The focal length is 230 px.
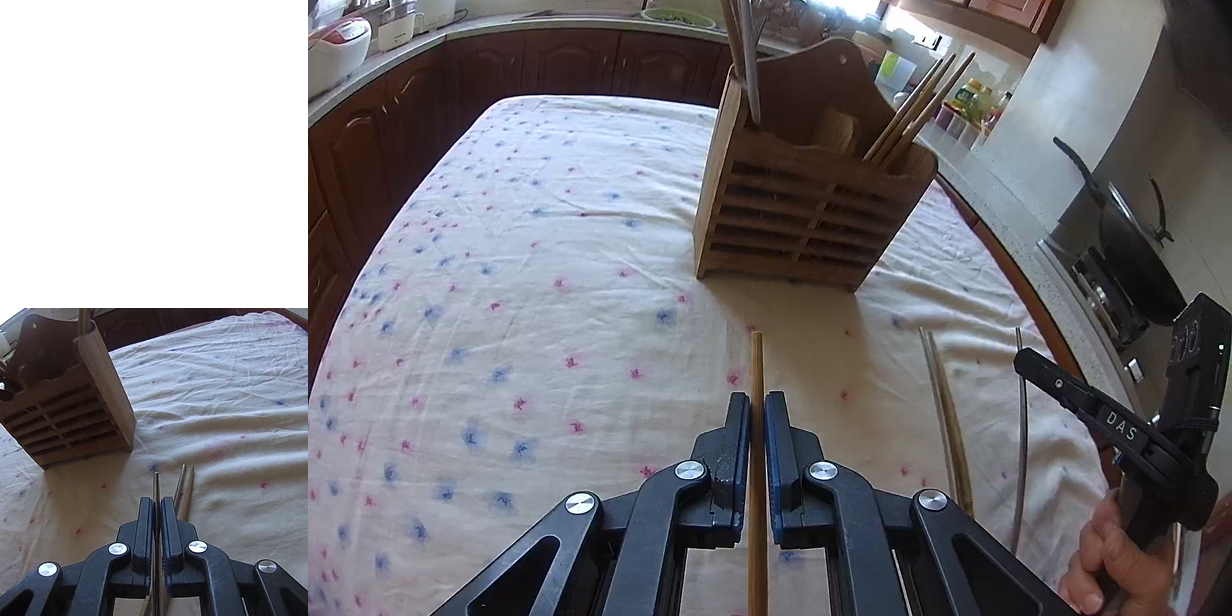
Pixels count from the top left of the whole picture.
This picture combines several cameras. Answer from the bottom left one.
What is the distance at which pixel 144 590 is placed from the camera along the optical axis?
66 millimetres

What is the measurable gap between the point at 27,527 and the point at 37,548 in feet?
0.128

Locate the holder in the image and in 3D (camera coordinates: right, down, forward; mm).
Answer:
[74, 413], at (-83, -50, 224)

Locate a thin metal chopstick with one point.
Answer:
[156, 483]

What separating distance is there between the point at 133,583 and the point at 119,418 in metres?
0.200

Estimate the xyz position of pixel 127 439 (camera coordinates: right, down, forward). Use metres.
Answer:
(-0.030, -0.025, 0.257)

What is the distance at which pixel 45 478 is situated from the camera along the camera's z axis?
11.09 inches

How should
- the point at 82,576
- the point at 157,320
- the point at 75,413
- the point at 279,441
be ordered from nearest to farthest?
the point at 82,576 < the point at 279,441 < the point at 75,413 < the point at 157,320

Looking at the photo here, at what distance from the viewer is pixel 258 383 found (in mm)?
267

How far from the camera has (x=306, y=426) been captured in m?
0.198

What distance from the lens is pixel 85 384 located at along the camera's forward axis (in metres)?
0.197

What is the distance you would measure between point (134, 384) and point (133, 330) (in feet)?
3.259

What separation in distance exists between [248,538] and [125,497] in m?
0.122

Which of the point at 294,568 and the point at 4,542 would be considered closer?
the point at 294,568

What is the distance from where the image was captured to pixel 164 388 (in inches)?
12.93

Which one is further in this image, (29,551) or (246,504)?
(29,551)

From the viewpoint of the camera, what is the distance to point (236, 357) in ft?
1.075

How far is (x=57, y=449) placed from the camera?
10.56 inches

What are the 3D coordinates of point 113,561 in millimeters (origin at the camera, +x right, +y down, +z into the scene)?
(-13, 34, 72)
